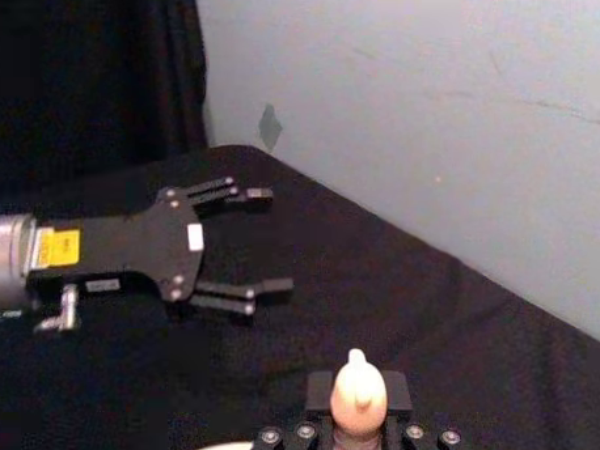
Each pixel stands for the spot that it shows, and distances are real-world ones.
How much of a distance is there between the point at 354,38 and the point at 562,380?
40.0 cm

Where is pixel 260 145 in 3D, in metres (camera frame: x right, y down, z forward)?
(-0.062, -0.126, 0.825)

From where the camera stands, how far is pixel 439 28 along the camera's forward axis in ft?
1.526

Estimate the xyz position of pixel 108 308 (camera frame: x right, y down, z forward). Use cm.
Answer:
(-17.5, 7.6, 48.4)

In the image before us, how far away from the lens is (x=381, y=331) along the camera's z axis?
438 mm

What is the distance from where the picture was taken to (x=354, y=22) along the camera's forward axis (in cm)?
55.8

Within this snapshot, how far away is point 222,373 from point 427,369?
160mm

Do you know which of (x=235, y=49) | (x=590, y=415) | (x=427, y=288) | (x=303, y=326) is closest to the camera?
(x=590, y=415)

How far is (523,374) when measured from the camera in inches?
15.13

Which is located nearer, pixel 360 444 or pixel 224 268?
pixel 360 444

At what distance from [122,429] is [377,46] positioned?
42.8cm

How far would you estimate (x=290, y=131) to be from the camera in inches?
29.02

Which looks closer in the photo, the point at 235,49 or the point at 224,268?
the point at 224,268

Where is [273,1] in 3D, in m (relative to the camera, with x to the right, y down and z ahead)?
(-0.034, -0.292, 0.675)

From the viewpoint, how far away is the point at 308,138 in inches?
27.70

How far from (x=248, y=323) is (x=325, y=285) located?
20.0cm

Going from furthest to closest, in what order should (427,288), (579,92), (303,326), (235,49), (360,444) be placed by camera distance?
(235,49) → (427,288) → (303,326) → (579,92) → (360,444)

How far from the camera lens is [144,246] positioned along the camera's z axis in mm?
316

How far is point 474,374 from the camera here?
0.389 m

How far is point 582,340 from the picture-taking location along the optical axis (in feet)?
1.336

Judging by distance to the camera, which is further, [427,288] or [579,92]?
[427,288]

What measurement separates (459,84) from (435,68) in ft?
0.105

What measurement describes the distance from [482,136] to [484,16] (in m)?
0.104
